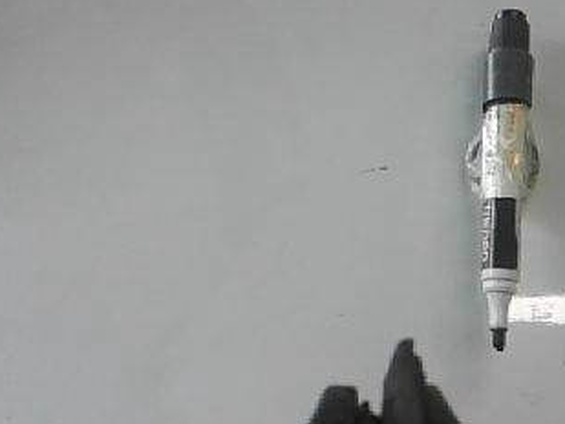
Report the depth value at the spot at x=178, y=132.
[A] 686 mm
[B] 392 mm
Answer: [B] 392 mm
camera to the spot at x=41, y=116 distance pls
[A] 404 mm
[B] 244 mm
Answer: [A] 404 mm
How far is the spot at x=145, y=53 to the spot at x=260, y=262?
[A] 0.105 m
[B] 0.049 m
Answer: [A] 0.105 m
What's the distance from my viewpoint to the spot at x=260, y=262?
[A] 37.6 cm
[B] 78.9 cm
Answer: [A] 37.6 cm
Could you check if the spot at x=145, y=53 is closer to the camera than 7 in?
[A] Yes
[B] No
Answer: [B] No
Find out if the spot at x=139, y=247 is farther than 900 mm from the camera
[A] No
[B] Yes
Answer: [A] No
